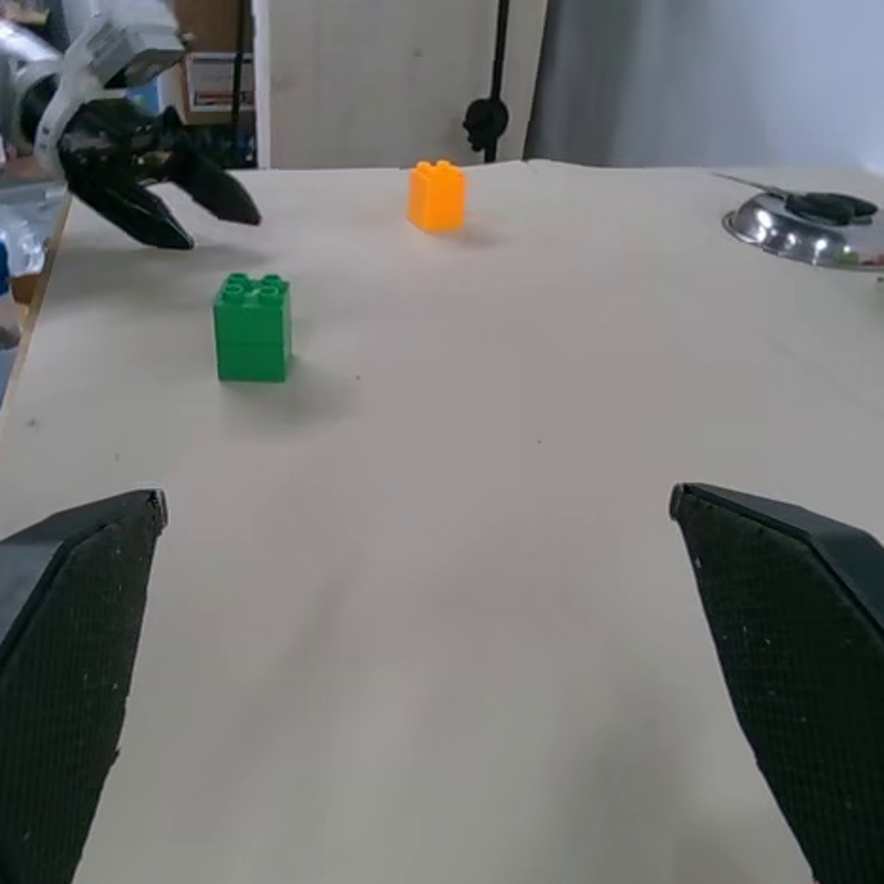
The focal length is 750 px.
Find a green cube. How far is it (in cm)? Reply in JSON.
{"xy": [254, 324], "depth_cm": 33.3}
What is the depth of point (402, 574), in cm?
25.3
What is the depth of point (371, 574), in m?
0.252
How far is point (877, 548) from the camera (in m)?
0.073
